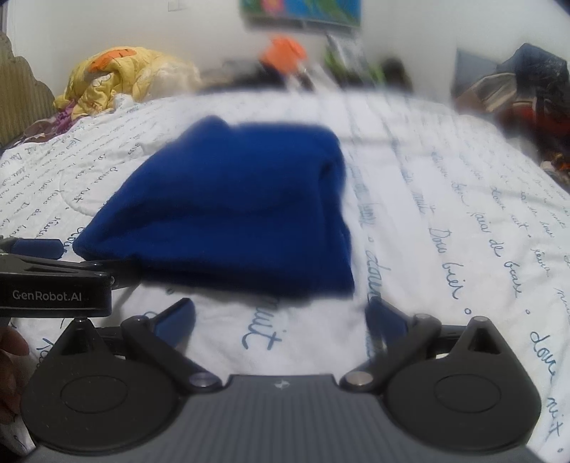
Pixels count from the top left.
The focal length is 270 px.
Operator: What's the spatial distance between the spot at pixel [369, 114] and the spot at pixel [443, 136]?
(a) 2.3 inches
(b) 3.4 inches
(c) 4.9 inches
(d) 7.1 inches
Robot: d
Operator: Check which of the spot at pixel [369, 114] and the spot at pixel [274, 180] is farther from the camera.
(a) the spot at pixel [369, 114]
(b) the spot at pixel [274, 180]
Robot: a
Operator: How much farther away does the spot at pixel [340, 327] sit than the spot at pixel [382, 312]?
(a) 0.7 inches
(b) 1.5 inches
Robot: b
